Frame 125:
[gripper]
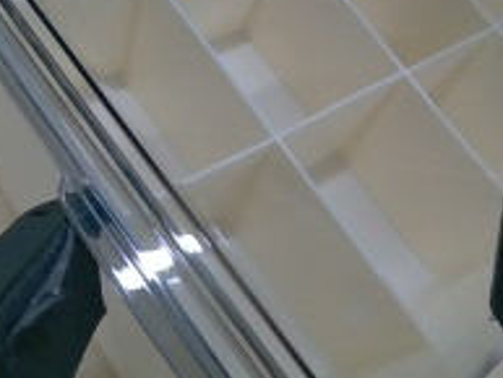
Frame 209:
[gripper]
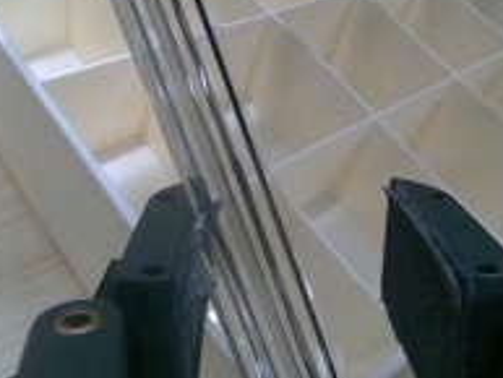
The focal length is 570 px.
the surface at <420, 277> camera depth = 8.5 centimeters.
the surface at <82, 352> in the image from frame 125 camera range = 8.5 centimeters.
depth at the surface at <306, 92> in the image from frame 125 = 21.2 centimeters.
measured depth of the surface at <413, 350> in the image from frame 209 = 8.8 centimeters.
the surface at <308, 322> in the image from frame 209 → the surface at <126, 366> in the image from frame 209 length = 3.6 centimeters.
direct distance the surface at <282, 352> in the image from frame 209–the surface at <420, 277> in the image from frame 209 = 2.5 centimeters.
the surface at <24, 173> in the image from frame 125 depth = 13.3 centimeters.
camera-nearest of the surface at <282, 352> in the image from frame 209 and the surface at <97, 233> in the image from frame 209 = The surface at <282, 352> in the image from frame 209.
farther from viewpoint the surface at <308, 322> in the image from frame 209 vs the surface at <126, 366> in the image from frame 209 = The surface at <308, 322> in the image from frame 209.
